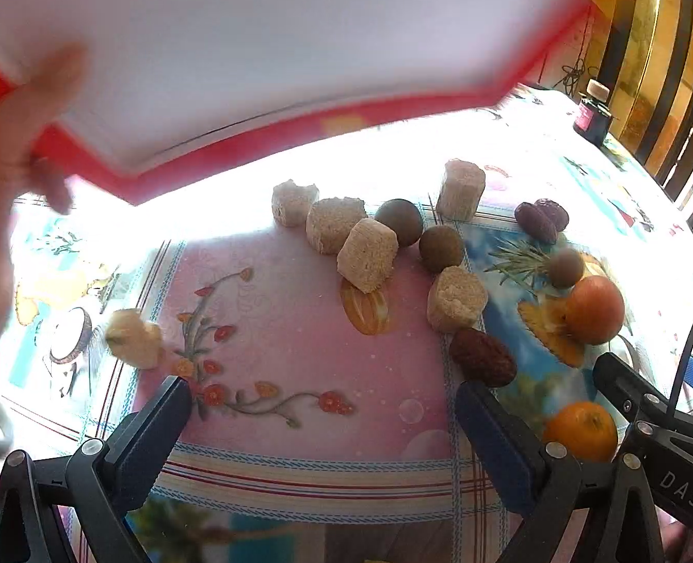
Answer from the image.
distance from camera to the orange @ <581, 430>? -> About 8.8 cm.
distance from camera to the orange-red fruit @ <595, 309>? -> About 11.5 cm.
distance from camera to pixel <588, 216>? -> About 20.1 cm.
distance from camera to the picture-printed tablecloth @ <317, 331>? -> About 12.8 cm.
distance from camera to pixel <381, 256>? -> About 12.9 cm.
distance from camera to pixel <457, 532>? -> About 8.1 cm.
